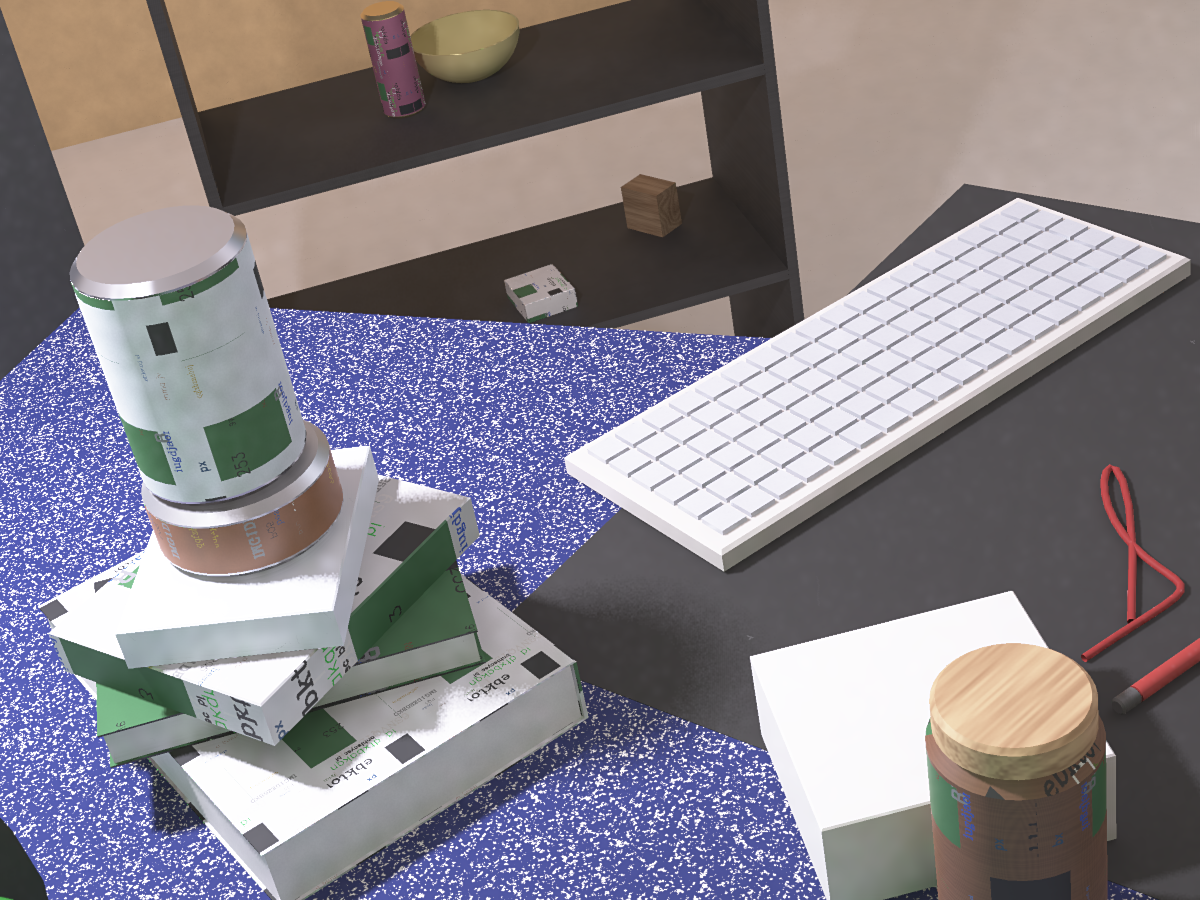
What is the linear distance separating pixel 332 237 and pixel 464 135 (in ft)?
3.952

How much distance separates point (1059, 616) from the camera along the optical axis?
0.865 metres

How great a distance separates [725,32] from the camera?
2.378m

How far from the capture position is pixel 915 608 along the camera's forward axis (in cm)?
88.6

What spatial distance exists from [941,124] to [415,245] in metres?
0.969

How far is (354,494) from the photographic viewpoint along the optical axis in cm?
86.1

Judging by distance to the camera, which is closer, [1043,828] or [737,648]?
[1043,828]

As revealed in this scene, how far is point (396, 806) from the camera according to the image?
0.810 meters

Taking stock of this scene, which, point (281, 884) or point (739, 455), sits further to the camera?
point (739, 455)

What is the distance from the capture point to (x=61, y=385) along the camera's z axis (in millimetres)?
1194

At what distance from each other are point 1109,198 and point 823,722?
2479mm

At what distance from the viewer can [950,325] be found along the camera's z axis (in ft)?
3.459

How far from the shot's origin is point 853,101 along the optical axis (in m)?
3.529

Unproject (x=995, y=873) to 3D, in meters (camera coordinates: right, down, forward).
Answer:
(0.138, 0.148, 0.659)

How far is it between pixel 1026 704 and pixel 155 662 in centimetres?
37.7

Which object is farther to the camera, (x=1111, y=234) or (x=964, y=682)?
(x=1111, y=234)

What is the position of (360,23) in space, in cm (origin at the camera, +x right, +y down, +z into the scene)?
(-50.7, -90.3, 399.0)
